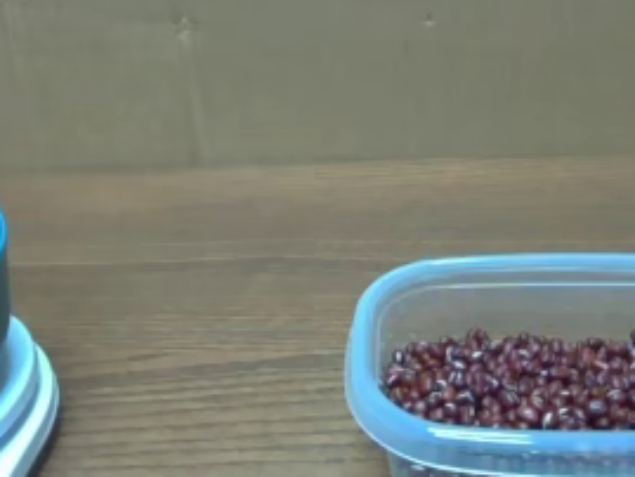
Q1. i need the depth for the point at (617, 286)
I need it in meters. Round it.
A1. About 0.33 meters.

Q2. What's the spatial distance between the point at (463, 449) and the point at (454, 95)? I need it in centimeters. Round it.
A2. About 40 centimeters.

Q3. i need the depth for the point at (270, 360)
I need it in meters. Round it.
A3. About 0.41 meters.

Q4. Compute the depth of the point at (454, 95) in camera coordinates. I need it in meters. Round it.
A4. About 0.60 meters.

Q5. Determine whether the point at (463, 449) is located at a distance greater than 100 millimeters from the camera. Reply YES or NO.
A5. YES.

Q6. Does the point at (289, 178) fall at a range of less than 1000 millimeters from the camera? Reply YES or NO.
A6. YES.

